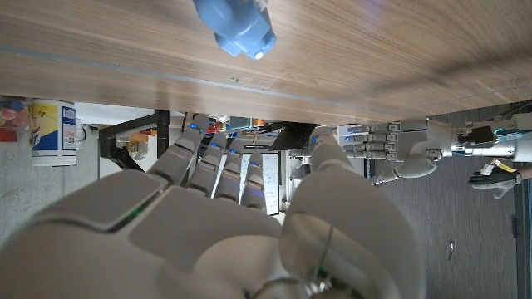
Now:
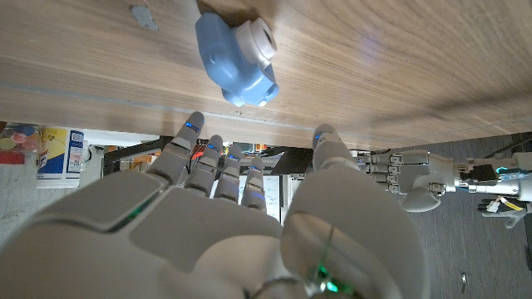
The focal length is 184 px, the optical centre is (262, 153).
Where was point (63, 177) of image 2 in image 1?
[59, 154]
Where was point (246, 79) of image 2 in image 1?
[240, 20]
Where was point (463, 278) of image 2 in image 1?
[451, 246]
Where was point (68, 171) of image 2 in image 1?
[64, 148]
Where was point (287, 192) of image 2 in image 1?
[285, 170]
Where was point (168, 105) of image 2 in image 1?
[160, 71]
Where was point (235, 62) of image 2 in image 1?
[228, 1]
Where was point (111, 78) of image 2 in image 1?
[97, 36]
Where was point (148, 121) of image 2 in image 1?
[141, 92]
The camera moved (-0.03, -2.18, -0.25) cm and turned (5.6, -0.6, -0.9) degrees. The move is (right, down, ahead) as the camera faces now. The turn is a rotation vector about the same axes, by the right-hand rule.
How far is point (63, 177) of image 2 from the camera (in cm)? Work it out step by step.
Same point in image 1: (59, 154)
Lens distortion: small
Corrected for the turn = (59, 154) rotated by (-5.6, 0.6, 0.9) degrees = (62, 169)
Disparity in y = 169 - 177 = -8 px, too small to triangulate
Estimated depth ~ 64.2 cm
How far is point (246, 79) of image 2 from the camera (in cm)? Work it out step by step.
Same point in image 1: (240, 20)
Lens distortion: small, but non-square pixels can throw off triangulation
Estimated depth ~ 14.3 cm
